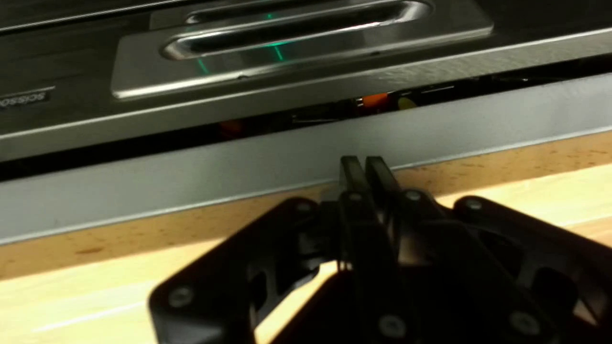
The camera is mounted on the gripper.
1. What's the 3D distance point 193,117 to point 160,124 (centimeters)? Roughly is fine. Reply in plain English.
Going straight from point 193,117 to point 160,124 covers 2 cm.
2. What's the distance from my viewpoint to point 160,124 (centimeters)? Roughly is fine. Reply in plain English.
Seen from the camera, point 160,124 lies at a depth of 18 cm.
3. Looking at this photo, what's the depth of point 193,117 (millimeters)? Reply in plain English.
The z-distance from the camera to point 193,117 is 181 mm.
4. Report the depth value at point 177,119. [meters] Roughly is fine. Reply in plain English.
From where the picture was taken, point 177,119 is about 0.18 m away.
